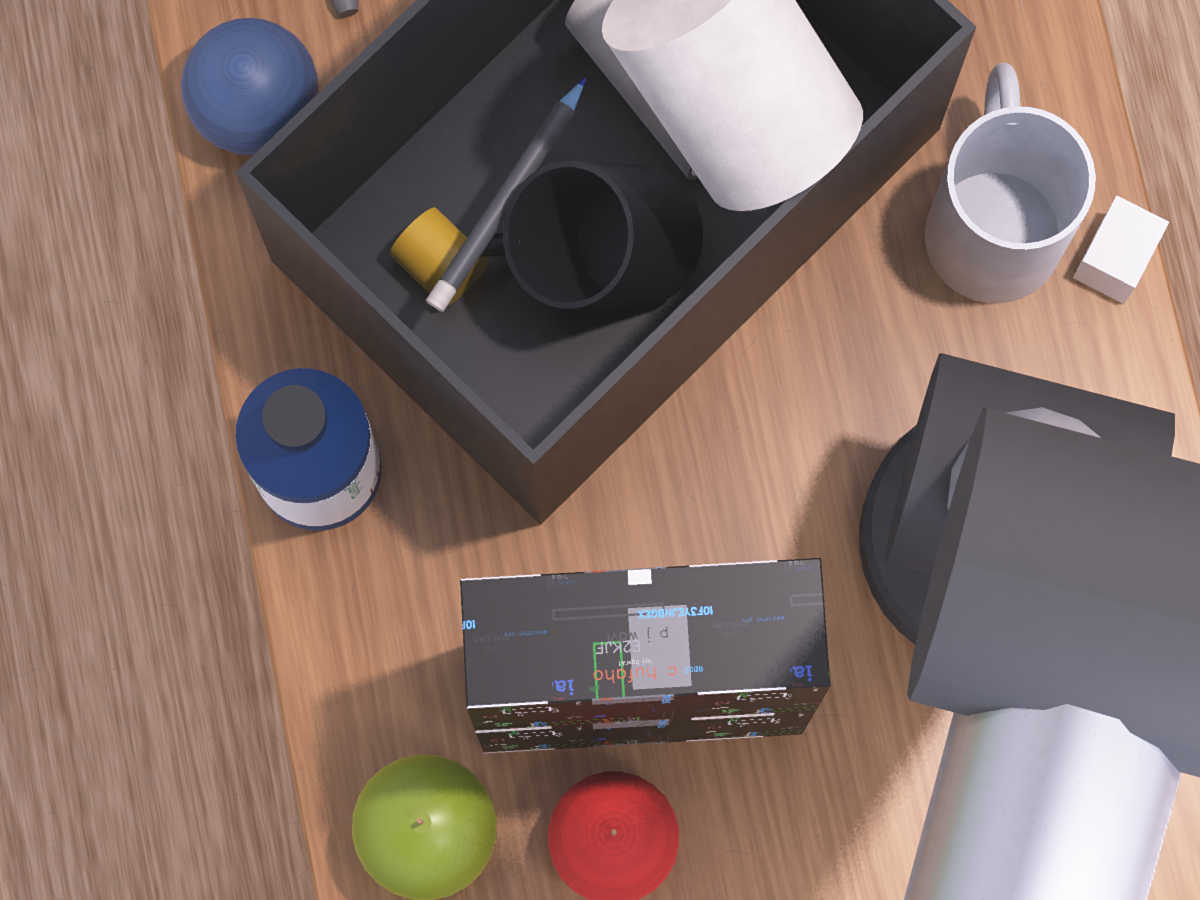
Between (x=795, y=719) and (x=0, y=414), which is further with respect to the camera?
(x=0, y=414)

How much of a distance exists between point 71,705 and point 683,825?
760 mm

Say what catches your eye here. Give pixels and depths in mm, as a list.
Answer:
- box [644, 654]: 1427 mm
- mug [1008, 198]: 1680 mm

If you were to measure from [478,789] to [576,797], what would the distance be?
0.160ft

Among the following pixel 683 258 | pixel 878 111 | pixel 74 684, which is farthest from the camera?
pixel 74 684

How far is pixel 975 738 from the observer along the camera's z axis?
3.485 ft

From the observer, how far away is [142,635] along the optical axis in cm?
226.7

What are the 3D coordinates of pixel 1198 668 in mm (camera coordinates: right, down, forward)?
(193, 70, 1026)

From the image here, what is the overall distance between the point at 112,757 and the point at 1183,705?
1.337 m

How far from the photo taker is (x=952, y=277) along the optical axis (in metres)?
1.658

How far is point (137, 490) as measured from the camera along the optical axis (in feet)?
7.503

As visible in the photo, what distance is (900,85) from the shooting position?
166.9 cm

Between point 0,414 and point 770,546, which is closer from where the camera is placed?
point 770,546

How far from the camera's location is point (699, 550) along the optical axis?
1649mm

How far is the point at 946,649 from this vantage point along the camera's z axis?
1.037 m

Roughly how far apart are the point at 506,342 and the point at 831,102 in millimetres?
255

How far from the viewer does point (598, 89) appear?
1.693m

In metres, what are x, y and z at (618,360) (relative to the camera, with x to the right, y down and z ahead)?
(0.010, -0.047, 1.665)
